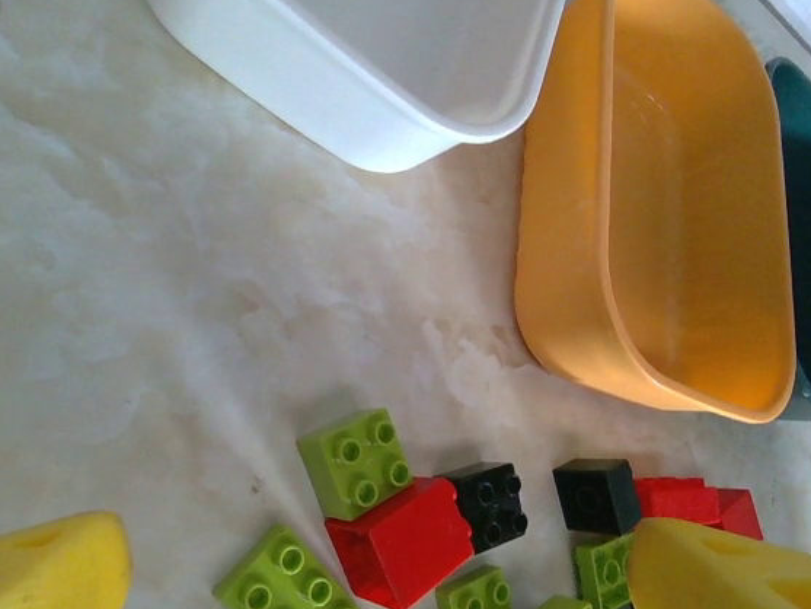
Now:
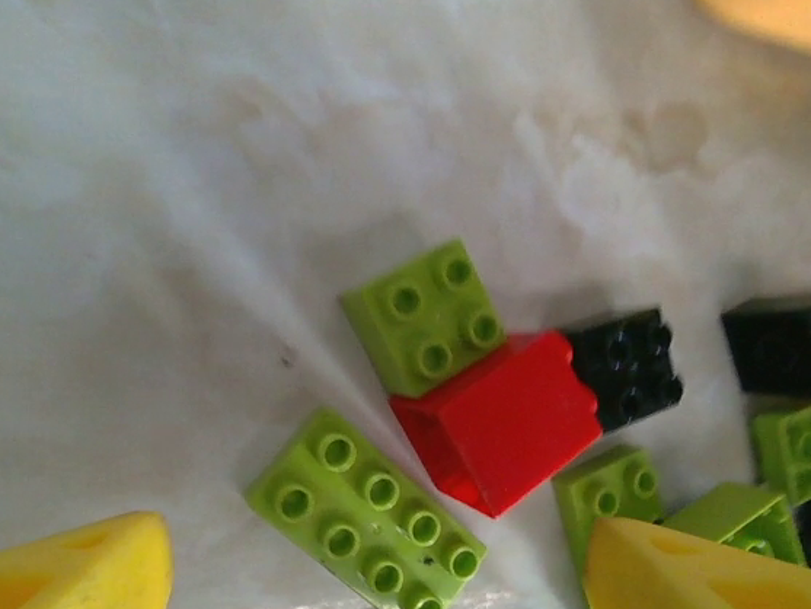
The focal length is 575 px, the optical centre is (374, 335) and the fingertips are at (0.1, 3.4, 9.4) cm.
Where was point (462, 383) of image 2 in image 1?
[382, 511]
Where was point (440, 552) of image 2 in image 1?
out of view
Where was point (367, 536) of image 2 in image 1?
out of view
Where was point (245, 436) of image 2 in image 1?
[219, 545]
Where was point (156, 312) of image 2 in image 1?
[166, 446]
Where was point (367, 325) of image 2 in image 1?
[320, 465]
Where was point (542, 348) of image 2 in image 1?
[436, 489]
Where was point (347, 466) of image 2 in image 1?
[296, 571]
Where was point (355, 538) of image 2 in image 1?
out of view
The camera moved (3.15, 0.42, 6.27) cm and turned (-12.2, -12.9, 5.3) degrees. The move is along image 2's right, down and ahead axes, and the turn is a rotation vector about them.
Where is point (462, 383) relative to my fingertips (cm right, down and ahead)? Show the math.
In image 1: (382, 511)
Lens distortion: small
Corrected for the turn = (382, 511) rotated by (12.2, 12.9, -5.3) degrees = (522, 379)
Shift in x = 522 - 462 = 60 px
Pixels from centre = 522 - 374 = 148 px
Depth = (focal length * move right - pixels from centre * move ahead) / shift = (575 * 3.15 - 148 * 6.27) / 60 = (1811.25 - 927.96) / 60 = 883.29 / 60 = 14.7 cm
Right of the camera = (x - centre x) * depth / focal length = (462 - 374) * 14.7 / 575 = 2.2 cm
Down from the camera = (y - centre y) * depth / focal length = (383 - 335) * 14.7 / 575 = 1.2 cm
Offset = (right, down, depth) - fingertips = (2.2, 1.2, 14.7) - (0.1, 3.4, 9.4) = (2.1, -2.2, 5.3) cm
Is that point where the fingertips would close? no
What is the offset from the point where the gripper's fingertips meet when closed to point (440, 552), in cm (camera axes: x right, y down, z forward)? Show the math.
In image 1: out of view, so can't triangulate
Depth by eye ~ 15.6 cm
Right of the camera = (x - centre x) * depth / focal length = (440 - 374) * 15.6 / 575 = 1.8 cm
Down from the camera = (y - centre y) * depth / focal length = (552 - 335) * 15.6 / 575 = 5.9 cm
Offset = (right, down, depth) - fingertips = (1.8, 5.9, 15.6) - (0.1, 3.4, 9.4) = (1.7, 2.5, 6.2) cm
Is that point where the fingertips would close? no
